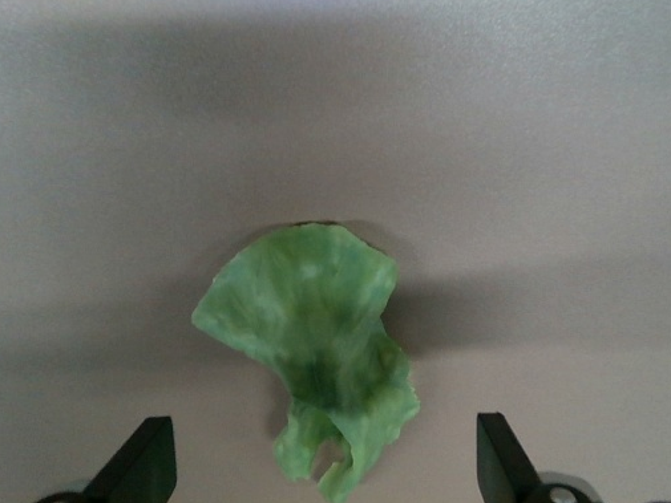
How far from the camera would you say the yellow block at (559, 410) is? Not in this picture.
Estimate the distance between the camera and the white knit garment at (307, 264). Not found.
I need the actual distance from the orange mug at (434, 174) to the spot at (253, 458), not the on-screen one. Not in frame.
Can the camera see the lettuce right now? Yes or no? Yes.
